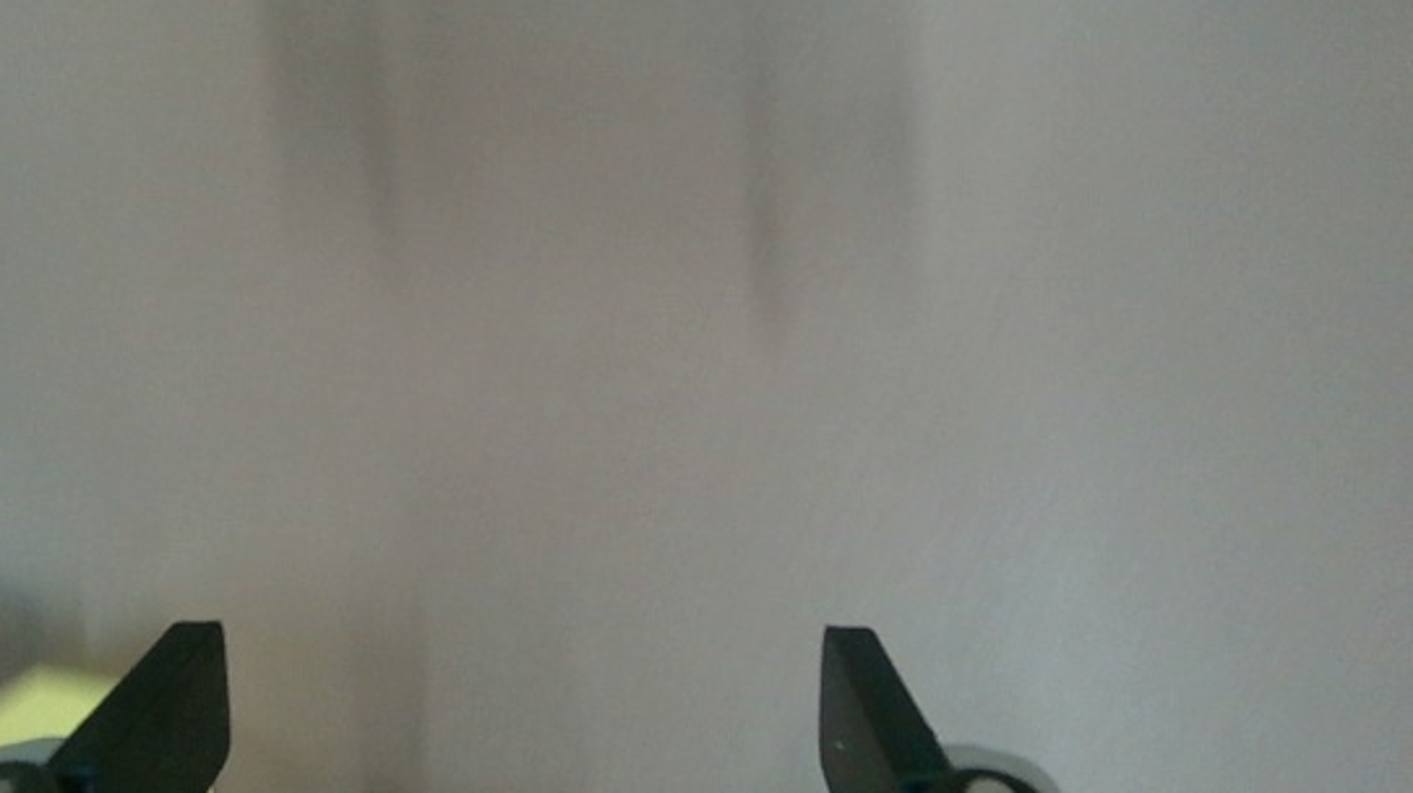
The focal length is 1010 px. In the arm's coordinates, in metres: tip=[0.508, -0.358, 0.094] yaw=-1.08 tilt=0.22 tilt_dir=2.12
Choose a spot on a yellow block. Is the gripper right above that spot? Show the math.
Yellow block: at (48, 700)
Going straight down, the gripper lands at: (631, 500)
Offset right in the picture ~ -0.175 m
Offset up in the picture ~ -0.066 m
Picture right, in the arm's axes = (cos(yaw), sin(yaw)) = (cos(-1.08), sin(-1.08)) = (0.471, -0.882)
Picture up, in the arm's axes = (-sin(yaw), cos(yaw)) = (0.882, 0.471)
Move = offset right * picture right + offset up * picture up = -0.175 * (0.471, -0.882) + (-0.066) * (0.882, 0.471) = (-0.141, 0.123) m
Target = tip + move = (0.508, -0.358) + (-0.141, 0.123) = (0.367, -0.235) m
Length of the move = sqrt((-0.141)**2 + 0.123**2) = 0.187 m
Lined up (within 0.02 m)? 0.187 >= 0.02, so no
